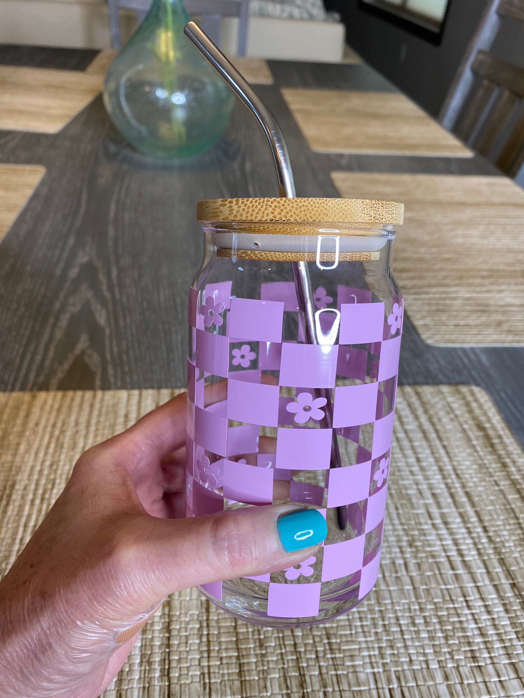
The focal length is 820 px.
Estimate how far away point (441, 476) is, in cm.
37.9
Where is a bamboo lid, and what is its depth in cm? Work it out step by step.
Pixel: (300, 211)
Edge pixels: (196, 209), (403, 212)
Span in pixels = sqrt((403 - 196)**2 + (212 - 209)**2) = 207 px
Actual span ~ 6.5 cm
Distance from the camera = focal length * actual span / span in pixels = 820 * 6.5 / 207 = 25.7 cm
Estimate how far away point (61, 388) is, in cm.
42.8
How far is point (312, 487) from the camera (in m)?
0.341
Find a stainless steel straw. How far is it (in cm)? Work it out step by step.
Pixel: (285, 189)
Edge pixels: (191, 22), (344, 524)
Span in pixels = sqrt((344 - 191)**2 + (524 - 22)**2) = 525 px
Actual span ~ 18.8 cm
Distance from the camera = focal length * actual span / span in pixels = 820 * 18.8 / 525 = 29.4 cm
